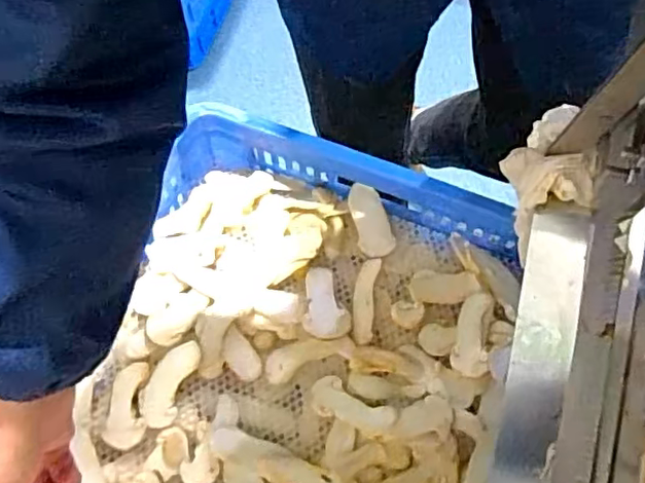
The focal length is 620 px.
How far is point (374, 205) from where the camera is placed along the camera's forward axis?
0.595 metres

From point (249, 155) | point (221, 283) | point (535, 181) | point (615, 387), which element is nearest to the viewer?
point (615, 387)

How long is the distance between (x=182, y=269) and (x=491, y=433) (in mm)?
300

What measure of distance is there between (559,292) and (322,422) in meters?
0.229

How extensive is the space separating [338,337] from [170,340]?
14.8cm

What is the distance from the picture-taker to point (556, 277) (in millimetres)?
418

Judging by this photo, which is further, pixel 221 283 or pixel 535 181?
pixel 221 283

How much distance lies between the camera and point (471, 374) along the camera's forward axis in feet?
1.709

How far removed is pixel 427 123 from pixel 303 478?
23.12 inches

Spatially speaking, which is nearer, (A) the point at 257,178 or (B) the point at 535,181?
(B) the point at 535,181

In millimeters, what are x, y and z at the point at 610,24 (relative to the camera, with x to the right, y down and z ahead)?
(256, -193, 536)

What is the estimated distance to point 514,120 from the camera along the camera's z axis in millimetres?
666

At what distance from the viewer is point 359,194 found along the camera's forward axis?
0.596m

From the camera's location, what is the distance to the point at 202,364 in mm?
539

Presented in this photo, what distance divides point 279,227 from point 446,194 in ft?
0.532

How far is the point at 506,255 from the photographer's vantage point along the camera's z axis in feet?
1.876

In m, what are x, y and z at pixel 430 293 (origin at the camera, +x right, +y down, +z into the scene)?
(0.098, 0.047, 0.563)

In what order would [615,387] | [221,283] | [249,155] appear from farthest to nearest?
[249,155], [221,283], [615,387]

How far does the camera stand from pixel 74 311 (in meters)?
0.361

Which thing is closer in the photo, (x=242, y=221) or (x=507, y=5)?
(x=507, y=5)

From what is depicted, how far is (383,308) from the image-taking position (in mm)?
567

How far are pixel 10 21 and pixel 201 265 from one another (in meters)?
0.327

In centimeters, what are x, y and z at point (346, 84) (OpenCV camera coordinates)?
(2.5, -16.7, 64.5)
